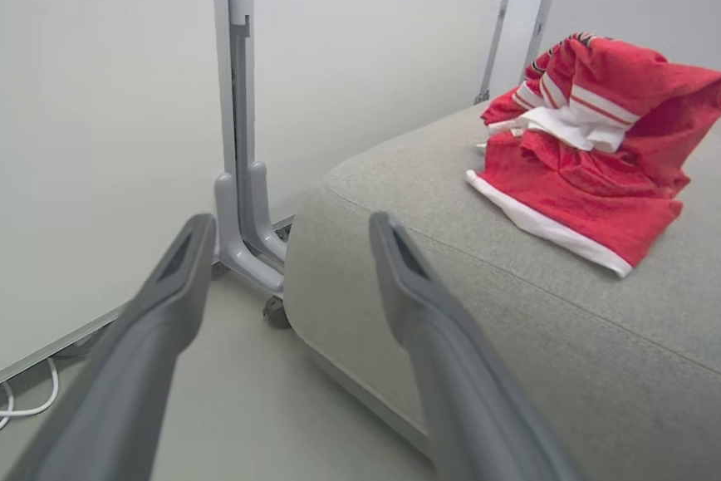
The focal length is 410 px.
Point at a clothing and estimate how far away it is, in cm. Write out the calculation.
Pixel: (579, 159)
Edges: (548, 239), (632, 45)
Size in pixels = √((632 − 548)² + (239 − 45)²) = 211 px
Real size ≈ 17.3 cm
Depth = focal length × real size / size in pixels = 410 × 17.3 / 211 = 33.6 cm
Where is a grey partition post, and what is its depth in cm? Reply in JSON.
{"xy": [242, 113], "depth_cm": 71.8}
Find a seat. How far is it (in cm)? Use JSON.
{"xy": [603, 357], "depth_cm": 30.2}
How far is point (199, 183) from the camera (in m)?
0.700
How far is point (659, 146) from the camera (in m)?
0.326
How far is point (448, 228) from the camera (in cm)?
40.3
